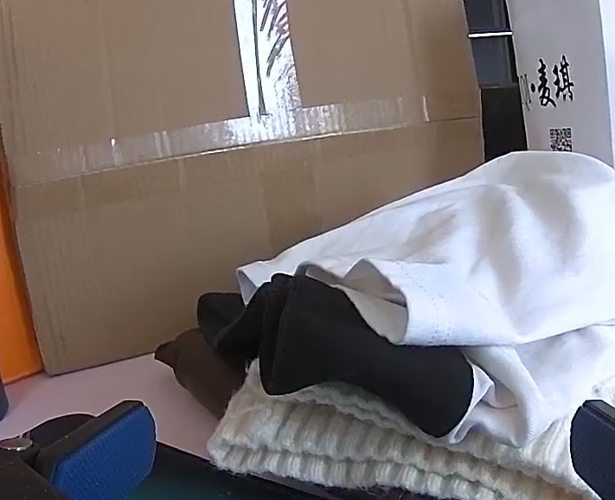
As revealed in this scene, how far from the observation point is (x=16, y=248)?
440 millimetres

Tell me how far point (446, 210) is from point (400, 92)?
21.9 centimetres

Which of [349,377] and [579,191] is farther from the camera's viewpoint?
[579,191]

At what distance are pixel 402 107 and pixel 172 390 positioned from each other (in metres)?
0.311

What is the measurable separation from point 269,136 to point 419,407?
33.2cm

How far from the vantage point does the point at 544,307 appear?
0.245 m

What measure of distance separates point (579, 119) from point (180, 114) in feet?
1.066

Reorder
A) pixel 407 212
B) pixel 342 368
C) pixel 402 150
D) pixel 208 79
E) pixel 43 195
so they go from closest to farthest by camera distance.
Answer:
1. pixel 342 368
2. pixel 407 212
3. pixel 43 195
4. pixel 208 79
5. pixel 402 150

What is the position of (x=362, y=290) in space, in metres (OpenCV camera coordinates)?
(0.020, 0.015, 0.236)

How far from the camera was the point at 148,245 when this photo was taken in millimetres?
471

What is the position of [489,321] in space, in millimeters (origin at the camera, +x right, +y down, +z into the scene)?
(65, 26, 224)

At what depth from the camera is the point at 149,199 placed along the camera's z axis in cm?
46.6

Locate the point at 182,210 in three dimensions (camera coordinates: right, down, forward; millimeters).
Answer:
(-94, -29, 479)

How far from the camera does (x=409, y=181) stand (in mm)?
566

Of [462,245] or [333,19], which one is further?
[333,19]

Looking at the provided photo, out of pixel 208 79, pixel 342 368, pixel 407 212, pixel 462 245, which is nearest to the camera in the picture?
pixel 342 368

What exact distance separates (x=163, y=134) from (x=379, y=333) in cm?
30.1

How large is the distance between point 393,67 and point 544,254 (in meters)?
0.317

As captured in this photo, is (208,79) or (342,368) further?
(208,79)

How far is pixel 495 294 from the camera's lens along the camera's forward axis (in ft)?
0.814

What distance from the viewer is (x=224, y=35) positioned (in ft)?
1.565

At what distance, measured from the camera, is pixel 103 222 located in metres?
0.453

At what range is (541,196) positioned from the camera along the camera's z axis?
13.82 inches
